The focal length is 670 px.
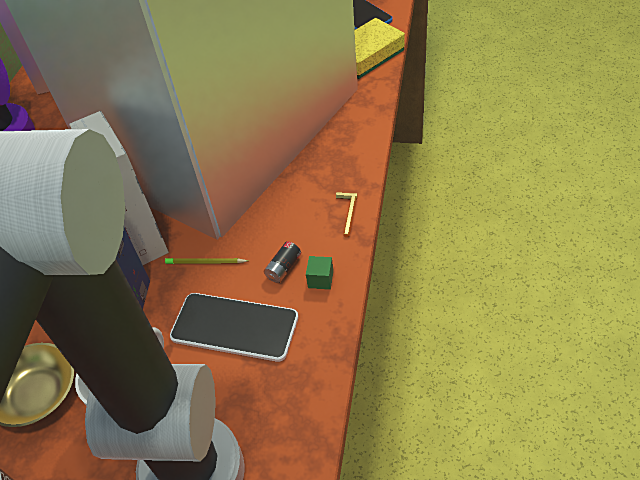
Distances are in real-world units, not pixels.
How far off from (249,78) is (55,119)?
44.9 cm

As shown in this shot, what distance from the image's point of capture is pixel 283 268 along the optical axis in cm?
83.6

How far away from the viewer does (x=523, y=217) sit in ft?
5.700

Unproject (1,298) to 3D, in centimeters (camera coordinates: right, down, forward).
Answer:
(-16.5, 3.0, 34.6)

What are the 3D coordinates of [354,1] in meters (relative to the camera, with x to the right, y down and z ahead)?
(0.064, -0.440, 1.231)

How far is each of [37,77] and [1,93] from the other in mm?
133

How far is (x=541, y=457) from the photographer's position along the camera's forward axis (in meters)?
1.340

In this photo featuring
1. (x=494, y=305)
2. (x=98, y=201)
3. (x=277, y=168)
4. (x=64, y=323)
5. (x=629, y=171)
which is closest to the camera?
(x=98, y=201)

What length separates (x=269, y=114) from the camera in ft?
2.914

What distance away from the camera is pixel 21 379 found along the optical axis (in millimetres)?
787

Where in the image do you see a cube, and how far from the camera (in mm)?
(319,272), 817 mm

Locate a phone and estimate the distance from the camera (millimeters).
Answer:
(235, 326), 803 millimeters

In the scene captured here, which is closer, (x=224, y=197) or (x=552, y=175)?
(x=224, y=197)

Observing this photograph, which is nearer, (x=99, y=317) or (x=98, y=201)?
(x=98, y=201)

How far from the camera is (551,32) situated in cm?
223.2

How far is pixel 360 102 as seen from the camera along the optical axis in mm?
1060

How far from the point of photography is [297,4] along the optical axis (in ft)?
2.776

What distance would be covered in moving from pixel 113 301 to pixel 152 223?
0.428 meters

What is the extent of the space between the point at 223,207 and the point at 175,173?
80 mm
